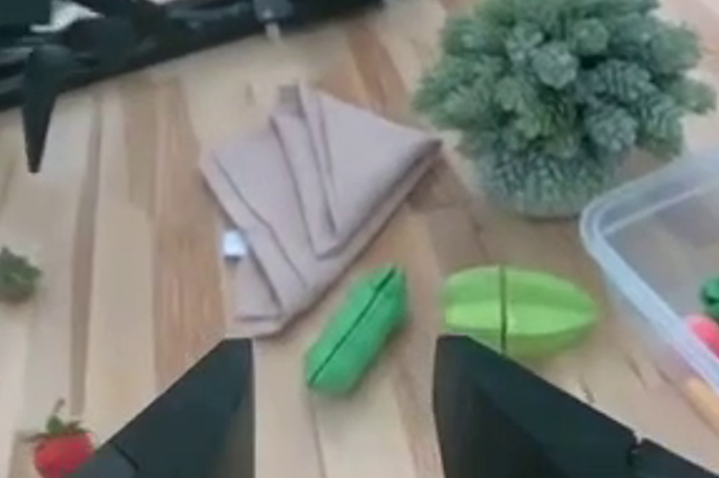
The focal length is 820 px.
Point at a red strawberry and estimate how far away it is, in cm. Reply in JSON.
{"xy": [61, 446], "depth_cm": 43.2}
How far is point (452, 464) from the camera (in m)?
0.097
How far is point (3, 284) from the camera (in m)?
0.549
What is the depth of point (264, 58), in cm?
71.6
